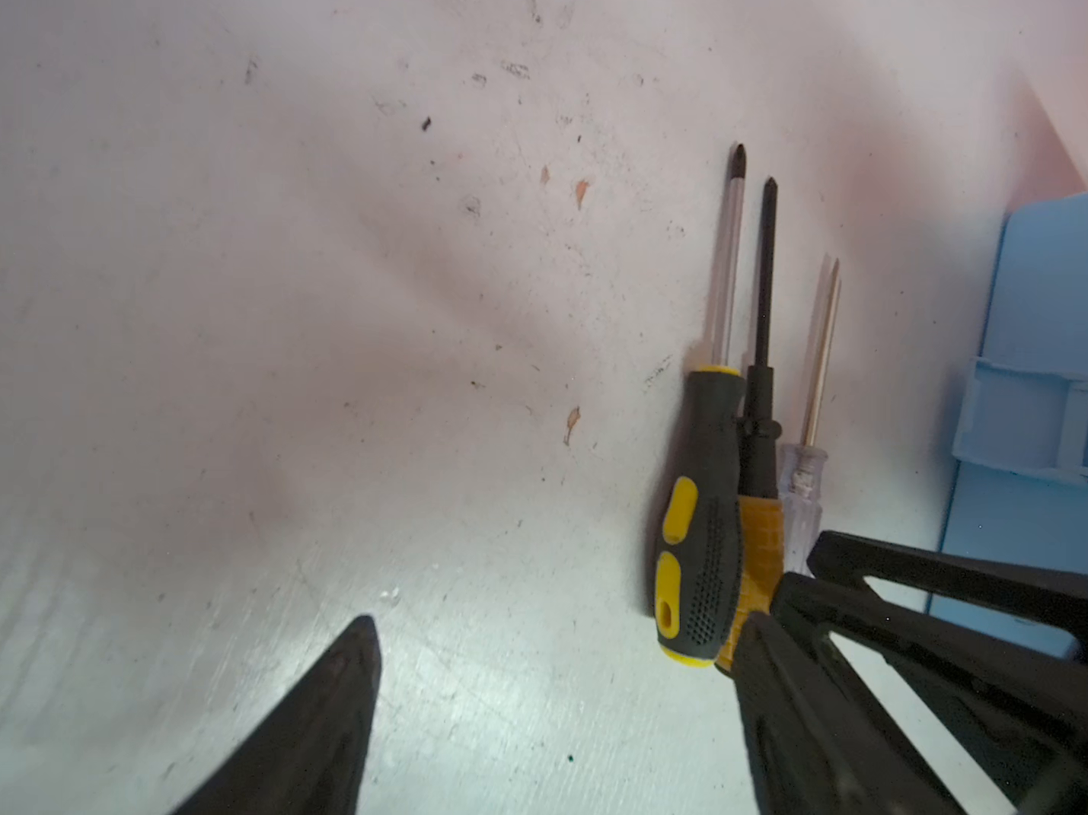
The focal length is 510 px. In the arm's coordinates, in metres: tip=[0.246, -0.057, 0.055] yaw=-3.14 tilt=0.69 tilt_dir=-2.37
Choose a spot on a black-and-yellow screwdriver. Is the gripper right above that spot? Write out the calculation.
Black-and-yellow screwdriver: pixel (699, 542)
Spot straight below the gripper: (458, 563)
Gap right in the image ~ 0.066 m
Gap up in the image ~ 0.000 m
Image right, in the arm's axes = (cos(yaw), sin(yaw)) = (cos(-3.14), sin(-3.14)) = (-1.000, -0.002)
Image up, in the arm's axes = (-sin(yaw), cos(yaw)) = (0.002, -1.000)
Move = gap right * image right + gap up * image up = 0.066 * (-1.000, -0.002) + 0.000 * (0.002, -1.000) = (-0.066, 0.000) m
New position = tip + move = (0.246, -0.057) + (-0.066, 0.000) = (0.180, -0.057) m
Distance to move = sqrt((-0.066)**2 + 0.000**2) = 0.066 m
Lined up (within 0.02 m)? 0.066 >= 0.02, so no
